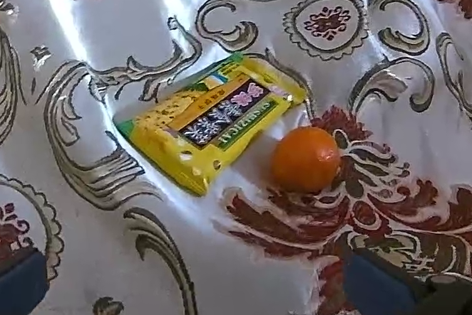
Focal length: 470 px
The Euclidean distance from the yellow packet at column 216, row 120 to the orange at column 303, row 157 measures 5.1cm.
Measured across, the orange comes to 4.1cm.
The range from the camera to the orange is 24.0cm.
From the viewpoint of this photo, the yellow packet is 25.1cm away.
